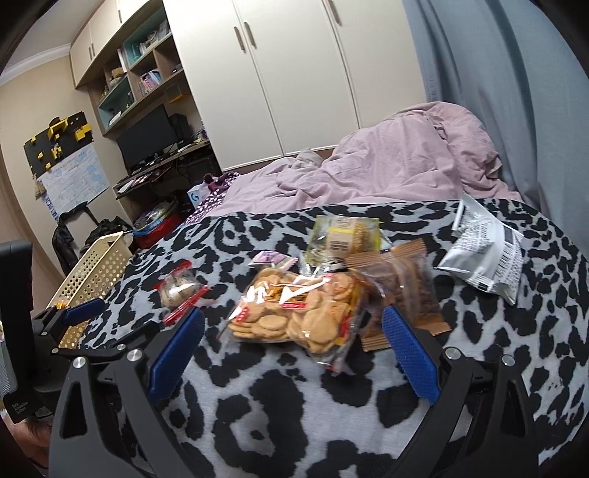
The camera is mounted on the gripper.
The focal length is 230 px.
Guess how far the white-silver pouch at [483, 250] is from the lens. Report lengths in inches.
5.1 inches.

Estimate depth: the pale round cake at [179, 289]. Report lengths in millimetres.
206 millimetres.

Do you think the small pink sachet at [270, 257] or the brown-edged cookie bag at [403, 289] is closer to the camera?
The brown-edged cookie bag.

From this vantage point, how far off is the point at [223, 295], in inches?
8.6 inches.

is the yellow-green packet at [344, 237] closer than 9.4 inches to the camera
Yes.

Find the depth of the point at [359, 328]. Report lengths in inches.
5.6 inches.

